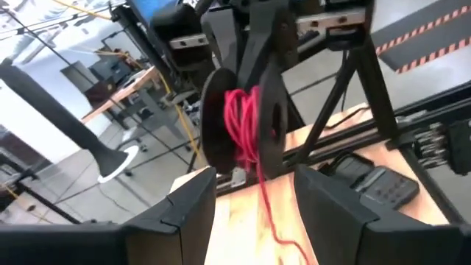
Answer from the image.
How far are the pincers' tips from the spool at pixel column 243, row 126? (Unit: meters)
0.031 meters
